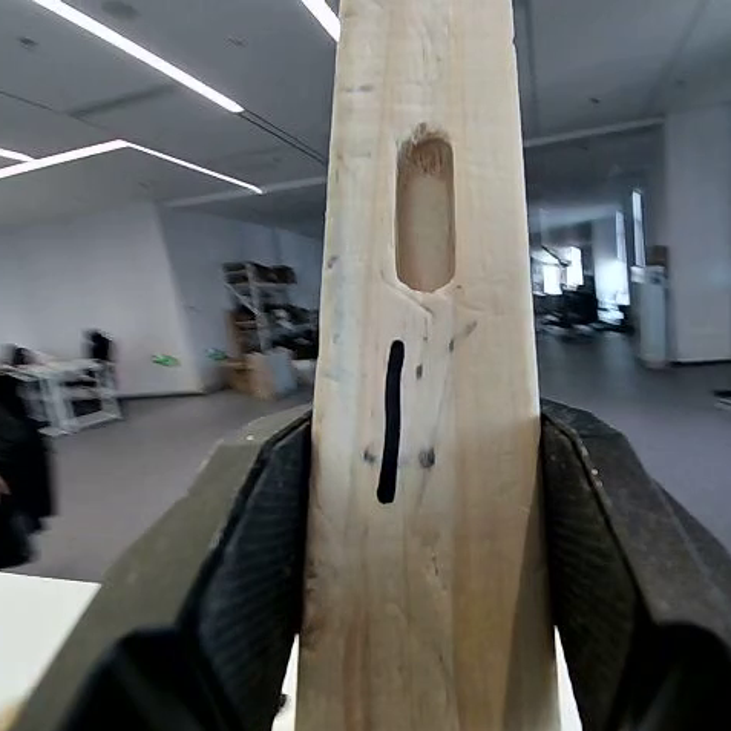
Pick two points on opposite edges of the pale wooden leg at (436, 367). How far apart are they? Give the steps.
True span ≈ 3.9 cm
Edges: (317, 367), (537, 367)
Span in pixels = 537 − 317 = 220 px
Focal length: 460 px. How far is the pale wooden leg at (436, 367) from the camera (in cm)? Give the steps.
Depth = focal length × true span / span in pixels = 460 × 3.9 / 220 = 8.2 cm
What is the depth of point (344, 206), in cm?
9.0
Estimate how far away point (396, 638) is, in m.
0.07
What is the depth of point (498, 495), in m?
0.08
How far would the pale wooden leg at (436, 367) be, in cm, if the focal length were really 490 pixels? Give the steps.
Depth = focal length × true span / span in pixels = 490 × 3.9 / 220 = 8.7 cm
